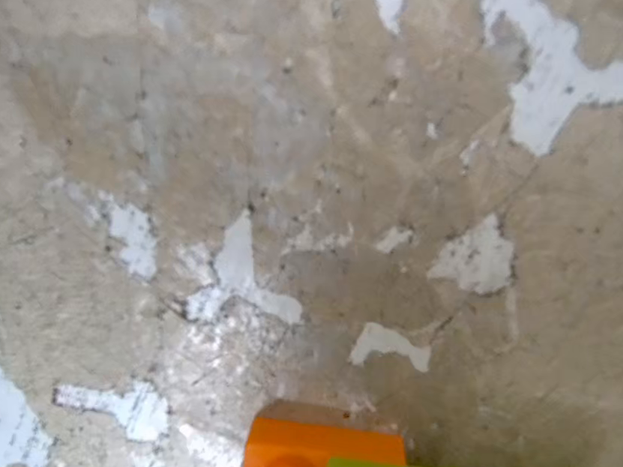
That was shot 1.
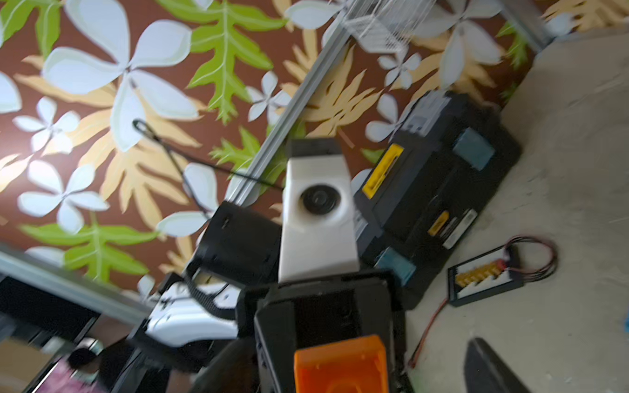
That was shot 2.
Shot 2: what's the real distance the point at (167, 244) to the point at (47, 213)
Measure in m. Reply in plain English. The distance of the point at (167, 244) from the point at (47, 213) is about 0.224 m.
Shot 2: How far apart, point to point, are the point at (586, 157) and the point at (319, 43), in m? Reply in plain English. The Euclidean distance from the point at (586, 157) to the point at (319, 43) measures 0.522 m.
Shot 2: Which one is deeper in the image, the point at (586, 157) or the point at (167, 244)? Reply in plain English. From the camera's viewpoint, the farther of the point at (167, 244) and the point at (586, 157) is the point at (167, 244).
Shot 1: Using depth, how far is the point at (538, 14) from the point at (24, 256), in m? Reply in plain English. Between the point at (538, 14) and the point at (24, 256), the distance is 0.098 m.
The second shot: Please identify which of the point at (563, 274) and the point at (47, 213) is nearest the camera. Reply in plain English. Between the point at (47, 213) and the point at (563, 274), the nearer to the camera turns out to be the point at (563, 274).
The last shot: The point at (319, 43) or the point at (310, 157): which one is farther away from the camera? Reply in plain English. Of the two, the point at (319, 43) and the point at (310, 157), the farther is the point at (319, 43).
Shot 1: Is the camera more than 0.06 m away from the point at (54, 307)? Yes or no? yes
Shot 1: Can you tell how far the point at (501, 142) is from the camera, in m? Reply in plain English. The distance from the camera to the point at (501, 142) is 0.087 m.
